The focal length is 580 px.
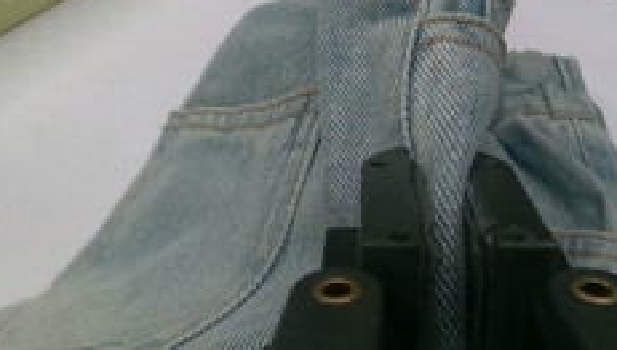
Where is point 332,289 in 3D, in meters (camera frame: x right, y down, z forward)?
(0.003, 0.014, 0.072)

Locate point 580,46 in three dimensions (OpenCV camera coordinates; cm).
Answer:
(14.7, -6.9, 29.6)

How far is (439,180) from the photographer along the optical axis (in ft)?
0.311

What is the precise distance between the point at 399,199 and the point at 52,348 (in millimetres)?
158

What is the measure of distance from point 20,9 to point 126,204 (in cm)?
18.4

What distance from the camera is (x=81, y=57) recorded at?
0.338 meters

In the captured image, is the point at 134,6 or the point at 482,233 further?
the point at 134,6

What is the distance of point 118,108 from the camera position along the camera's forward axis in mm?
303

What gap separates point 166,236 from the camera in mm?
229

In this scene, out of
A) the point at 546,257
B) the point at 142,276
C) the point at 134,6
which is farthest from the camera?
the point at 134,6

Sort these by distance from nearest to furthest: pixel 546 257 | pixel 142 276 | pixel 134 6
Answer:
pixel 546 257
pixel 142 276
pixel 134 6

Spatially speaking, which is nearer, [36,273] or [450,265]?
[450,265]

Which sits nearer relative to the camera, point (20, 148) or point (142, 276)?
point (142, 276)

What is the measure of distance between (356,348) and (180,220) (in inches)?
7.08

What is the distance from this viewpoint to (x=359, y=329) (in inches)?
2.48

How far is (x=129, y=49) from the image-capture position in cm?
33.9

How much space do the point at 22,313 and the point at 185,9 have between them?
0.211m

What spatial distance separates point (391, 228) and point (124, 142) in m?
0.229

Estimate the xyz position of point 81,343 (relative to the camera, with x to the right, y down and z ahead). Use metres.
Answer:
(-0.072, 0.054, 0.199)

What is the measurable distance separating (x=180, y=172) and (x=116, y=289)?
0.055 meters

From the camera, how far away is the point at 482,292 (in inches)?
3.03

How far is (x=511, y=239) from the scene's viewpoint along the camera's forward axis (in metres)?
0.074

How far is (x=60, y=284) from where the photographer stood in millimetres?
230
